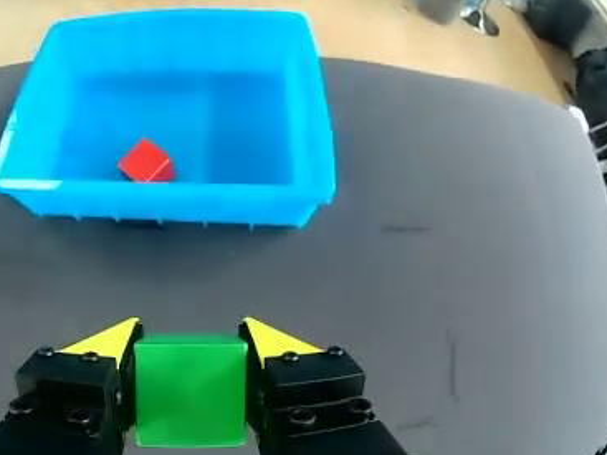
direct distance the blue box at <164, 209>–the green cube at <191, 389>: 159 mm.
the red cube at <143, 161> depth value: 228 mm.
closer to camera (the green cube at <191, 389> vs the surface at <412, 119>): The green cube at <191, 389>.
